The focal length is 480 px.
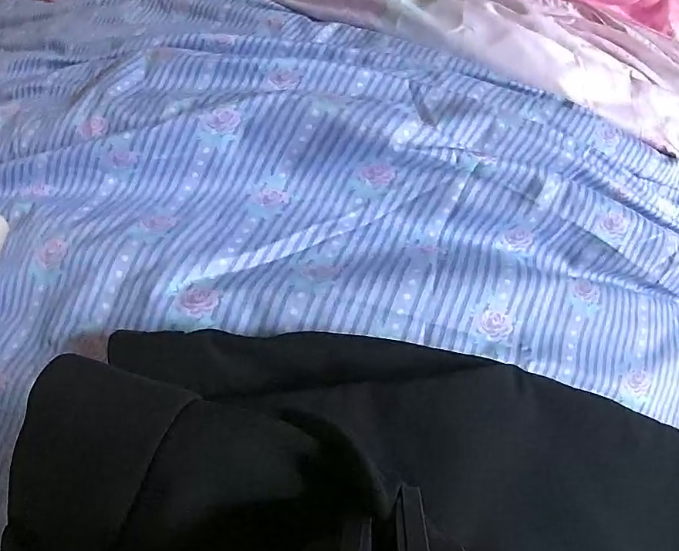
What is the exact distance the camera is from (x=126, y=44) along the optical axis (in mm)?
355

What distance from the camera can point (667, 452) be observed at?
0.728 feet

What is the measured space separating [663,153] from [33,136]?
520mm

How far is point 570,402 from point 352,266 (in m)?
0.14

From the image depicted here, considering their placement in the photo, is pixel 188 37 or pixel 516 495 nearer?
pixel 516 495

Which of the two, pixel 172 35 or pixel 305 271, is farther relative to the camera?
pixel 172 35

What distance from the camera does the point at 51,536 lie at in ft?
0.36

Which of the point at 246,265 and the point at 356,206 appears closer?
the point at 246,265

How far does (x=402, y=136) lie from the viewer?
28.4 centimetres

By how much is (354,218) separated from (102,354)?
166 mm

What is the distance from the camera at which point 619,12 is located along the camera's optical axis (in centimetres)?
41.8

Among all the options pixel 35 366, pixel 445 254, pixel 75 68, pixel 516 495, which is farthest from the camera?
pixel 75 68

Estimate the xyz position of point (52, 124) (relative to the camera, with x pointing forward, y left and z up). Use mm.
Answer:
(284, 204, 120)

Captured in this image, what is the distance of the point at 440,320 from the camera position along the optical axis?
252mm

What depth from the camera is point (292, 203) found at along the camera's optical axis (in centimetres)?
29.0

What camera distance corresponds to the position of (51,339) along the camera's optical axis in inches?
9.03

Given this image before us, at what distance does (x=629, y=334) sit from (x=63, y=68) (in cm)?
48.6

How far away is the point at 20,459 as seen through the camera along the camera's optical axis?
0.12 m

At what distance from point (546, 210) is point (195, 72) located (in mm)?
260

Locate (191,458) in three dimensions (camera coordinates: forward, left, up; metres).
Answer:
(0.115, 0.040, -0.047)

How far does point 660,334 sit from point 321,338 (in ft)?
0.76

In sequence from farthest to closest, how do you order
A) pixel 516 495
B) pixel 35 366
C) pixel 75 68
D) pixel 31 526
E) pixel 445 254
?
pixel 75 68, pixel 445 254, pixel 35 366, pixel 516 495, pixel 31 526

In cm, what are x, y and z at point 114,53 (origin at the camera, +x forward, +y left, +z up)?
(34.2, 19.1, 20.0)
